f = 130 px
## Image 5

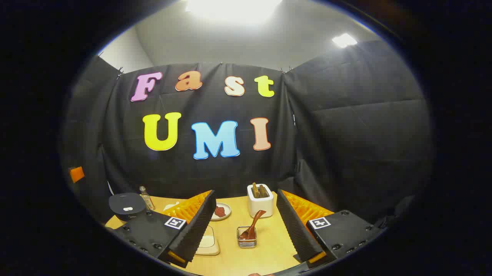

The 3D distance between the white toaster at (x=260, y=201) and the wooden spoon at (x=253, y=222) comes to 6.4 inches.
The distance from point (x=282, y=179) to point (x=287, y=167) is 6.3 inches.
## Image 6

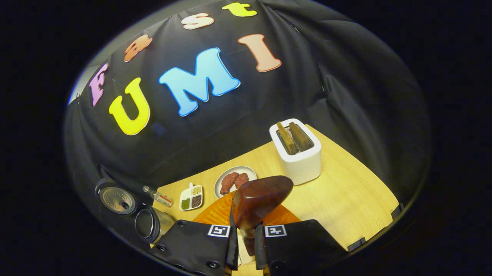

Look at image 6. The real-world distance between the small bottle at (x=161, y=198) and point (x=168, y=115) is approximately 21.1 inches.
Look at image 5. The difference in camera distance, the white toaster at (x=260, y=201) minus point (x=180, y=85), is -13.4 inches.
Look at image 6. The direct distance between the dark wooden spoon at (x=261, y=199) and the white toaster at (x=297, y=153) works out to 11.8 inches.
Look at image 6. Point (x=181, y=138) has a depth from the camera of 26.9 inches.
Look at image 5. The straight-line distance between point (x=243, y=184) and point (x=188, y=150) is 23.9 inches.
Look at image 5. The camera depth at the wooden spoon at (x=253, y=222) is 15.8 inches.
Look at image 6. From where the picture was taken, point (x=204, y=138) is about 28.5 inches away.
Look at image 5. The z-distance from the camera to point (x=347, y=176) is 25.2 inches.
